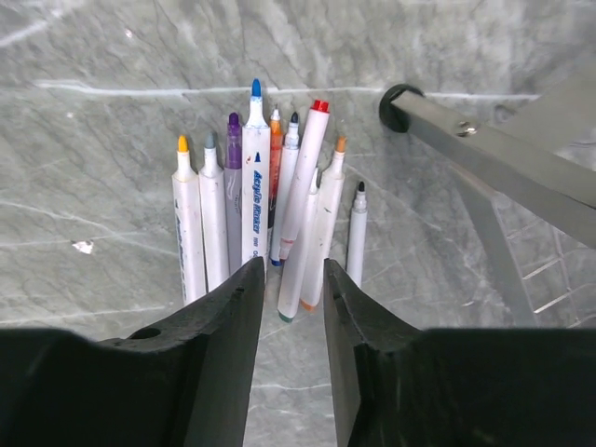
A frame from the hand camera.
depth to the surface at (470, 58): 7 inches
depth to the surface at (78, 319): 8 inches
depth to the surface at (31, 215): 7 inches
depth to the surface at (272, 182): 7 inches
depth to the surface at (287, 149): 7 inches
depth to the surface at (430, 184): 9 inches
